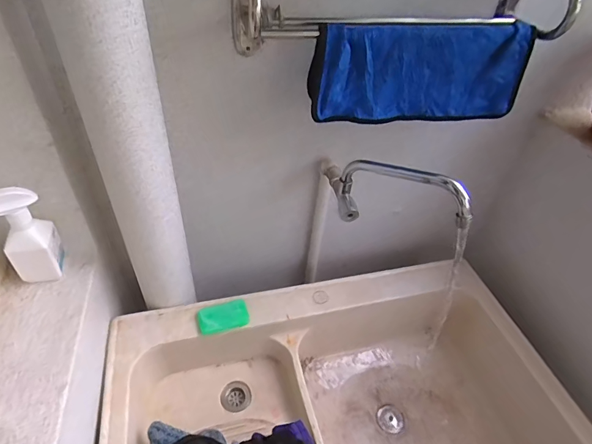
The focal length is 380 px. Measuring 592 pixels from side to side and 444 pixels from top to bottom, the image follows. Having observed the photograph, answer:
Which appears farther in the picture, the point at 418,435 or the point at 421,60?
the point at 418,435

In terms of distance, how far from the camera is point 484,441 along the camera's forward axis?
84.5 centimetres

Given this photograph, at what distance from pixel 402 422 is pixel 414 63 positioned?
2.513ft

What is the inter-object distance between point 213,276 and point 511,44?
0.77m

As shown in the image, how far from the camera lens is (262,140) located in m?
0.74

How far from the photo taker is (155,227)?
0.65 metres

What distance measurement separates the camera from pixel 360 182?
1.01 metres

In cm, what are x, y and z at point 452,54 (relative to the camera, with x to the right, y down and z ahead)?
(23.5, -25.2, 57.3)

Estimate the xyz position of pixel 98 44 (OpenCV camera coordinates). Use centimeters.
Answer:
(-23.0, -20.7, 44.3)

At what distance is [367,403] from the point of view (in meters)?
0.90

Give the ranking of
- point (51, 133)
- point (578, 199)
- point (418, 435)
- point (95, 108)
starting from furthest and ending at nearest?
point (418, 435), point (578, 199), point (51, 133), point (95, 108)

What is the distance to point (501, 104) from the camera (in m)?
0.63

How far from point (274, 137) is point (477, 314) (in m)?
0.60

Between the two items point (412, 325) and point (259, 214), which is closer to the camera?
point (259, 214)

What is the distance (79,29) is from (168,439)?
2.042ft

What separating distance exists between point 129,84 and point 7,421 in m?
0.48

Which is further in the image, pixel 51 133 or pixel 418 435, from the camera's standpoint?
pixel 418 435

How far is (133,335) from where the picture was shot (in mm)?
753

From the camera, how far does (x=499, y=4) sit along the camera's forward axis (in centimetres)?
62.6

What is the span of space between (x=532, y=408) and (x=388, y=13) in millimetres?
802

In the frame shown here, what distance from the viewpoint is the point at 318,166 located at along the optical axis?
2.591 feet

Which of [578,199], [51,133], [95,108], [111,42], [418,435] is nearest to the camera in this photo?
[111,42]

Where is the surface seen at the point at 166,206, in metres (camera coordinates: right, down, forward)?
(-0.221, -0.027, 0.648)
